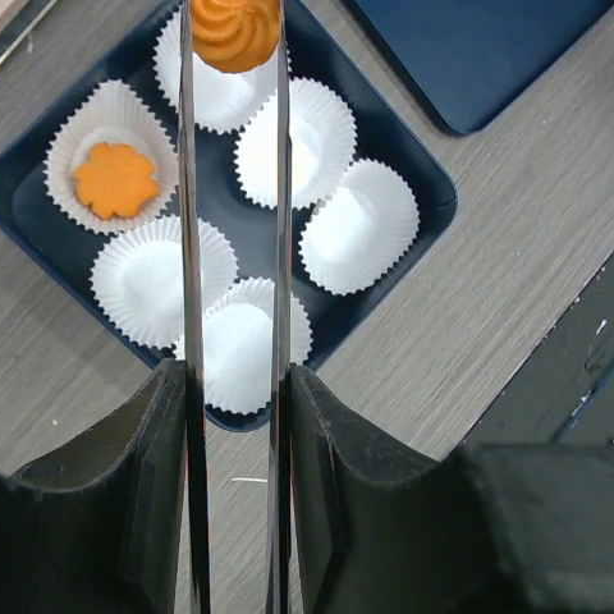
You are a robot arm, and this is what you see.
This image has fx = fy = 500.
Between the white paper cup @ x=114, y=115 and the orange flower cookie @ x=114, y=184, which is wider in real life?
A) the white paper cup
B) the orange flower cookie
A)
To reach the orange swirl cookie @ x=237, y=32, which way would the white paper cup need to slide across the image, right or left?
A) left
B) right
B)
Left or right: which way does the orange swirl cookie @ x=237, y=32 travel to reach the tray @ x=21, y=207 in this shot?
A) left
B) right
A)
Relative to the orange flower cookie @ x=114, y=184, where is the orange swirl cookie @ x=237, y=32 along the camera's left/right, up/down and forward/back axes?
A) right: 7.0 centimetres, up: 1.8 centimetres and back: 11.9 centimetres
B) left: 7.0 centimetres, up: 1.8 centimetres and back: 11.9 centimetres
A)
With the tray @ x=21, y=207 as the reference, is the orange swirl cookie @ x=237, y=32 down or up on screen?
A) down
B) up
B)
